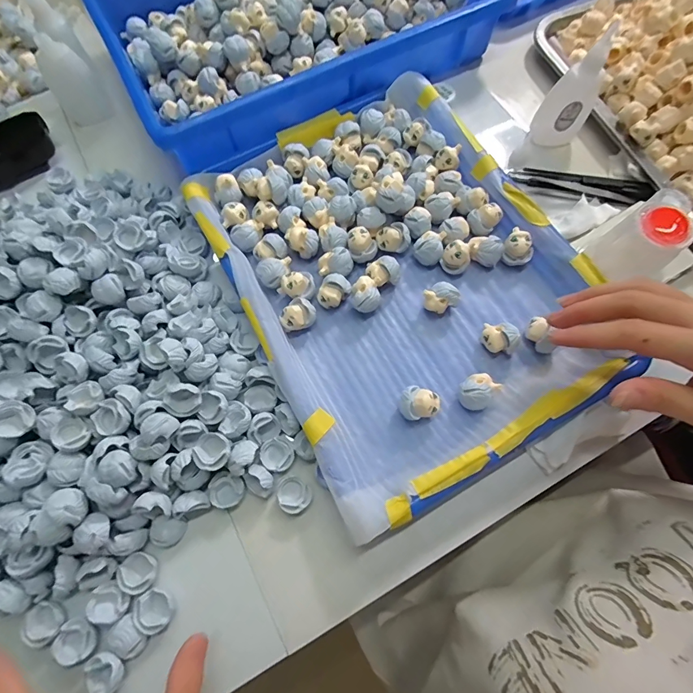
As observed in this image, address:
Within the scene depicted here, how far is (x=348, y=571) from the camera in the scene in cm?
26.0

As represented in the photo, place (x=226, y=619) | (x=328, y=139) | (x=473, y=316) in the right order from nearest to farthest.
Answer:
(x=226, y=619), (x=473, y=316), (x=328, y=139)

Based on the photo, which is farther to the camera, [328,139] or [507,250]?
[328,139]

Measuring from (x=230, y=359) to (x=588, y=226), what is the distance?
0.320 metres

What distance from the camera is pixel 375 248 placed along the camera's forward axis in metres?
0.321

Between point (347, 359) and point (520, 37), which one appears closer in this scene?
point (347, 359)

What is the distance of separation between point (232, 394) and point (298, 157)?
8.62 inches

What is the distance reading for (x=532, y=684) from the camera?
197 mm

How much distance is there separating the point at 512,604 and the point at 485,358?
0.169 metres

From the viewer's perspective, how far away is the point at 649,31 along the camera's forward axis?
36.4 centimetres

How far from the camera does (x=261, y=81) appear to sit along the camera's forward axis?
0.383 m

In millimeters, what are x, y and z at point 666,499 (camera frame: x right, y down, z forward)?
(229, 110, 276)

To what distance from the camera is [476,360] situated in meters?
0.303

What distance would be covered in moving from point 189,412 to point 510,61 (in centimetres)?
48.0

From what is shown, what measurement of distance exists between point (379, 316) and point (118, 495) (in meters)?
0.221

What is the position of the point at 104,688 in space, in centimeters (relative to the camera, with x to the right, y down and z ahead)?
(-14.7, 20.8, 23.5)

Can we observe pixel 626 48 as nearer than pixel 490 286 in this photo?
No

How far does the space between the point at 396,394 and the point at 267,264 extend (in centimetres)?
14.6

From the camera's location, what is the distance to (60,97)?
1.229 ft

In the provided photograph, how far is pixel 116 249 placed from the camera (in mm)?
314

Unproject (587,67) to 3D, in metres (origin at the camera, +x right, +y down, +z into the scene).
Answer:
(0.196, -0.227, 0.314)

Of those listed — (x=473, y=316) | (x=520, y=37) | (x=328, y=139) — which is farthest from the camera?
(x=520, y=37)

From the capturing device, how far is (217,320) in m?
0.302
